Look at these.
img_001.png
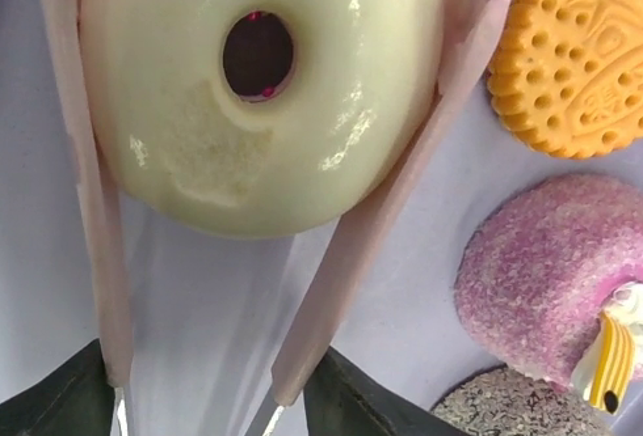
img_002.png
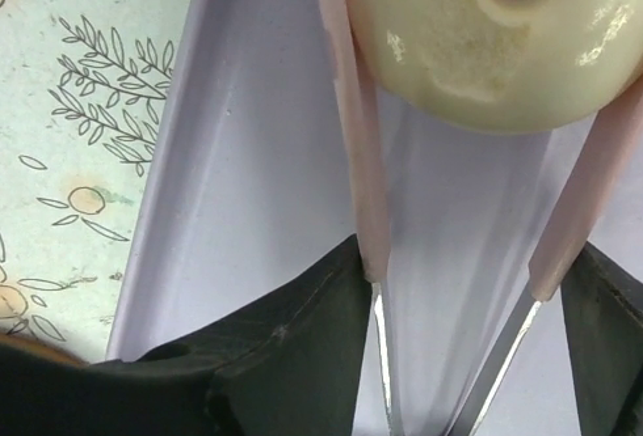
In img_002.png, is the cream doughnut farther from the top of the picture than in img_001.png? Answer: No.
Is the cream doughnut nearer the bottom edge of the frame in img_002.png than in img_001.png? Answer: No.
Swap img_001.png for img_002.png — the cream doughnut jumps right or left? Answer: Right.
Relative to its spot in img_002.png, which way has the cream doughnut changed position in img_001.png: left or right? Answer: Left.
